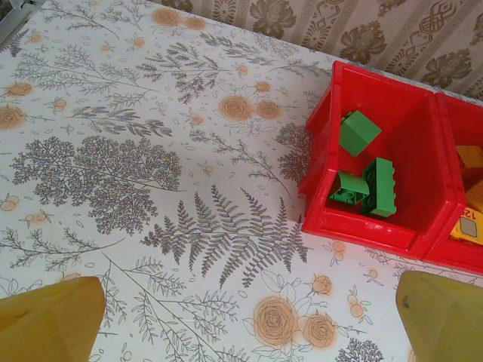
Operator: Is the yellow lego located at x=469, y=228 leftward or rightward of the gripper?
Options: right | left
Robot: right
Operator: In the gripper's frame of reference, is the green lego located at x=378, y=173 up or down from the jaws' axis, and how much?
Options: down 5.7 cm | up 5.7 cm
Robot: down 5.7 cm
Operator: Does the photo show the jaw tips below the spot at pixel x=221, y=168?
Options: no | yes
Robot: yes
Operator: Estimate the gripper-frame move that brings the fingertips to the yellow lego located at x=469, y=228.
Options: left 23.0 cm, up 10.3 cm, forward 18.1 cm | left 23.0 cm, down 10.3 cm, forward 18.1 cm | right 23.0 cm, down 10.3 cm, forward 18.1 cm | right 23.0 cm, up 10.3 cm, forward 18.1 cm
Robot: right 23.0 cm, down 10.3 cm, forward 18.1 cm
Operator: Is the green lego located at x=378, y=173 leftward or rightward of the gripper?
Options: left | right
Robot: right
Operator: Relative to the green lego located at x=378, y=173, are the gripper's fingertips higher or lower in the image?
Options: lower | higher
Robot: lower
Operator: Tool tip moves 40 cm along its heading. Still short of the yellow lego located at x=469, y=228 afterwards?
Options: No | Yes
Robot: No
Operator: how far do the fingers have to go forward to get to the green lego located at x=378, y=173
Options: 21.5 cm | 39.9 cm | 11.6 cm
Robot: 21.5 cm
